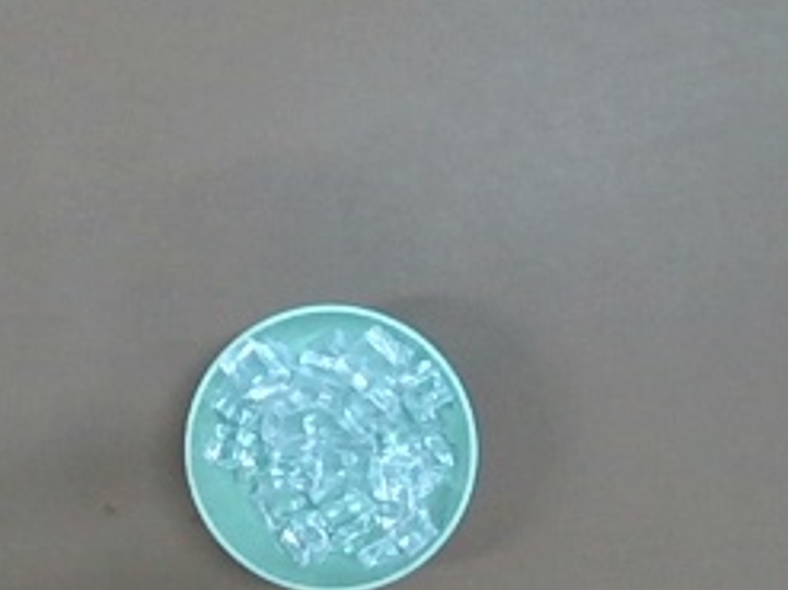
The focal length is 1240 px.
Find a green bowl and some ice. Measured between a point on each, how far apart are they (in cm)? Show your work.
Green bowl: at (215, 460), depth ≈ 58.4 cm
Ice: at (333, 441), depth ≈ 58.1 cm
Gap in the image plane ≈ 5.6 cm
Depth gap = 58.4 − 58.1 = 0.3 cm
Distance = √(gap in the image plane² + depth gap²) = √(5.6² + 0.3²) = 5.6 cm
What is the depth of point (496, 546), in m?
0.619
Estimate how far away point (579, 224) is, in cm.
60.5
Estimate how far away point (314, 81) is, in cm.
60.6
